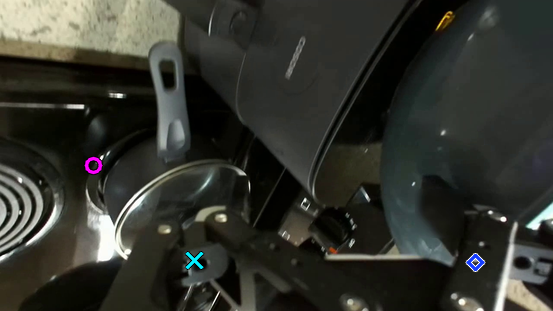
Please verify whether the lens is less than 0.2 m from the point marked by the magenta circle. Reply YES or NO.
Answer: NO
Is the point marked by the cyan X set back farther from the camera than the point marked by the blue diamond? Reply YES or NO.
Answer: YES
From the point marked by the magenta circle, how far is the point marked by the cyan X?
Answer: 0.383 m
